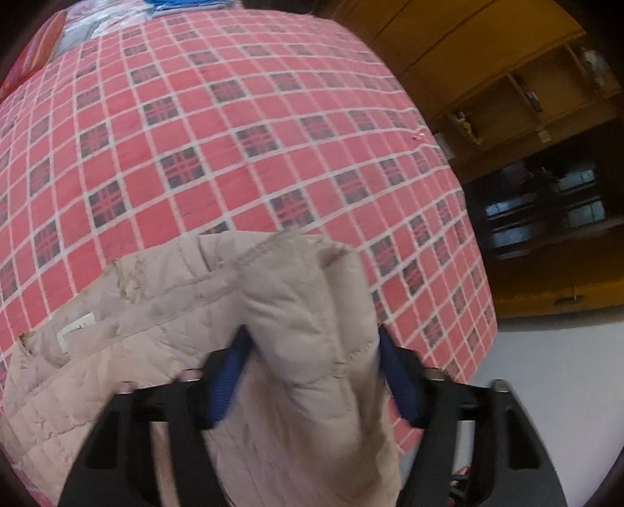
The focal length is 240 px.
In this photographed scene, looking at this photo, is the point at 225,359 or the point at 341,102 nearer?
the point at 225,359

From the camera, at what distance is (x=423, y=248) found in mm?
346

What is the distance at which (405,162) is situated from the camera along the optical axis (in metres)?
0.361

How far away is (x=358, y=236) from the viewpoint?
295 millimetres

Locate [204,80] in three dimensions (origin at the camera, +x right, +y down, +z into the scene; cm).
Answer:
(-14.6, -25.4, 23.0)

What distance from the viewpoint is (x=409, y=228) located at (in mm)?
338

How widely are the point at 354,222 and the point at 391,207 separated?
76 mm

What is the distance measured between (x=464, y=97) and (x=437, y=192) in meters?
1.055

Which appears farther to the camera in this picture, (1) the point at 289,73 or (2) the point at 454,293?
(2) the point at 454,293

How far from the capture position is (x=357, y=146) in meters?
0.319

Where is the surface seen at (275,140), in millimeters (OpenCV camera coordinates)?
(-45, -155, 263)

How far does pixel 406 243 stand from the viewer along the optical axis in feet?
1.082

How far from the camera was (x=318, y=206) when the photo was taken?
0.275m

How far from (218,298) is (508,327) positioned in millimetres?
1491

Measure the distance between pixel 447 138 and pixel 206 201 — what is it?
4.992ft

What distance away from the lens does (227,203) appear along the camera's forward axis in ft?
0.751

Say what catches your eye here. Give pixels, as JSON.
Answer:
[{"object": "beige jacket", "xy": [304, 312]}]

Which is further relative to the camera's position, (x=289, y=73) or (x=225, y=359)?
(x=289, y=73)
